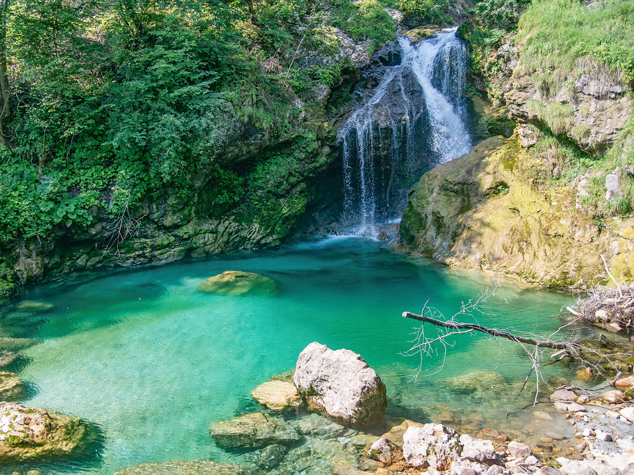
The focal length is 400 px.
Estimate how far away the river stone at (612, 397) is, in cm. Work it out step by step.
Edges: (599, 397), (627, 396)
True span ≈ 33.7 cm
Span in the image = sqrt((627 - 599)^2 + (397 - 396)^2) = 28 px
Depth = focal length * true span / span in the image = 400 * 33.7 / 28 = 481.4 cm
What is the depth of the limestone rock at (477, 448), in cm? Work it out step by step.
Edges: (459, 441), (494, 450)
True span ≈ 34.9 cm
Span in the image = sqrt((494 - 459)^2 + (450 - 441)^2) = 36 px
Depth = focal length * true span / span in the image = 400 * 34.9 / 36 = 387.8 cm
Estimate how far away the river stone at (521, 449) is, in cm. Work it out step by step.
Edges: (507, 446), (532, 454)
True span ≈ 25.4 cm
Span in the image = sqrt((532 - 507)^2 + (454 - 446)^2) = 26 px
Depth = focal length * true span / span in the image = 400 * 25.4 / 26 = 390.8 cm
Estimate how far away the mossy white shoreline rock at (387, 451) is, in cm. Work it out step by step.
Edges: (372, 443), (402, 459)
True span ≈ 34.3 cm
Span in the image = sqrt((402 - 372)^2 + (459 - 443)^2) = 34 px
Depth = focal length * true span / span in the image = 400 * 34.3 / 34 = 403.5 cm
